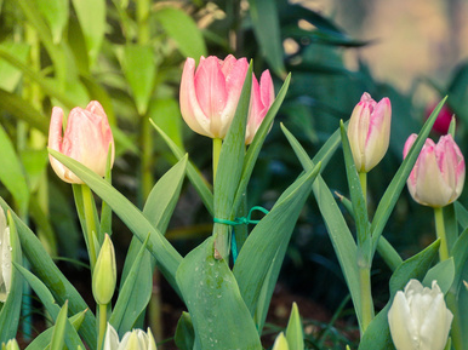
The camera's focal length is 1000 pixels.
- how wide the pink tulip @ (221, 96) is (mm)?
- Just about 57 millimetres.
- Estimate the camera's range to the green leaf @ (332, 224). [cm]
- 63.0 centimetres from the camera.
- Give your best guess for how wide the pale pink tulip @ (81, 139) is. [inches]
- About 1.6 inches across.
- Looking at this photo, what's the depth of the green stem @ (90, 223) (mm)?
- Close to 641 millimetres.
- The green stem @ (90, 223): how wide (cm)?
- My estimate is 0.6 centimetres.
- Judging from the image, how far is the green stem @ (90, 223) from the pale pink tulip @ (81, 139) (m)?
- It's about 0.058 metres.
